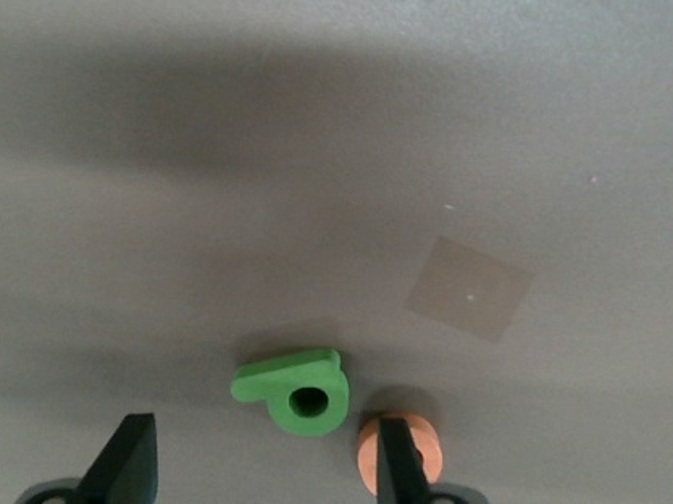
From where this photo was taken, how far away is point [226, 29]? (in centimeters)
Close to 15.5 cm.
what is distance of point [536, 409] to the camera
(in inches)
The depth is 7.6 in.
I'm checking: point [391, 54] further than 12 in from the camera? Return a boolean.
false
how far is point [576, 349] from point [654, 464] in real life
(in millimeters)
Looks like 48 mm.
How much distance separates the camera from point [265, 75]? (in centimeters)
Depth: 15.9 cm.
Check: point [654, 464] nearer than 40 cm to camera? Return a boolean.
true
